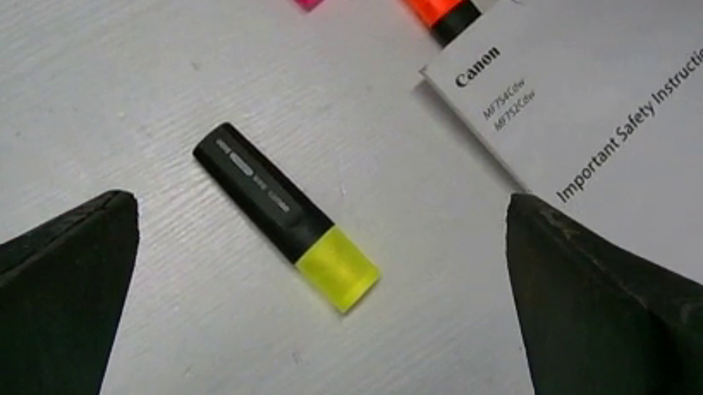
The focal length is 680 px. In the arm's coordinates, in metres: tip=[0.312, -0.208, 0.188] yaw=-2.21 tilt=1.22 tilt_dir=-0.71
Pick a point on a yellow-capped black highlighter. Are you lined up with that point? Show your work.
Yellow-capped black highlighter: pixel (287, 217)
Going straight down, the gripper lands at: (267, 292)
Error right in the picture ≈ 0.008 m
Error up in the picture ≈ 0.032 m
Picture right, in the arm's axes = (cos(yaw), sin(yaw)) = (cos(-2.21), sin(-2.21)) = (-0.597, -0.803)
Picture up, in the arm's axes = (-sin(yaw), cos(yaw)) = (0.803, -0.597)
Move = error right × picture right + error up × picture up = 0.008 × (-0.597, -0.803) + 0.032 × (0.803, -0.597) = (0.021, -0.026) m
New position = tip + move = (0.312, -0.208) + (0.021, -0.026) = (0.333, -0.234) m
Length of the move = √(0.021² + (-0.026)²) = 0.033 m
Lined up (within 0.02 m)? 0.033 ≥ 0.02, so no
